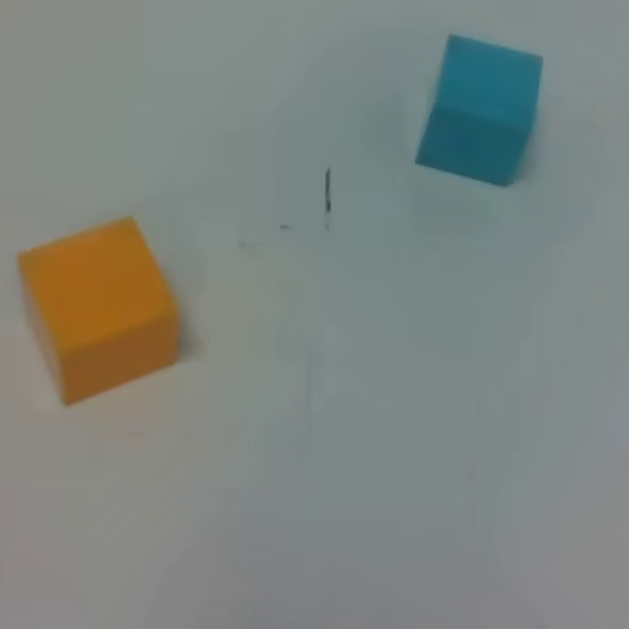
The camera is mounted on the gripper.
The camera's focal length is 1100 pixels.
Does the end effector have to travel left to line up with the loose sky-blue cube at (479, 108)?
no
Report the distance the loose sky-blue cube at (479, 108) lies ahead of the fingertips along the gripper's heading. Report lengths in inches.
The loose sky-blue cube at (479, 108): 12.4in.
